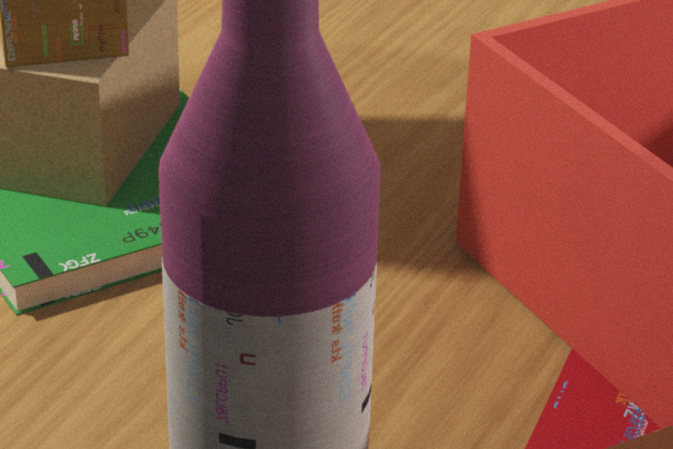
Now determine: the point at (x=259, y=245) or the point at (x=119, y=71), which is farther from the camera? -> The point at (x=119, y=71).
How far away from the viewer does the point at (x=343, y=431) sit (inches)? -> 24.0 in.
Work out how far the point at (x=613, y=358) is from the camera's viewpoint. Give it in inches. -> 30.4 in.
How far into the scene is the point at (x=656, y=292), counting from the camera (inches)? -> 28.7 in.
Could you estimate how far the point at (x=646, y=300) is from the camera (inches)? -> 29.0 in.
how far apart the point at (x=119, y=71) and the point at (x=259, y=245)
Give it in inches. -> 12.8 in.
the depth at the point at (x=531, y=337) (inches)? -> 31.9 in.
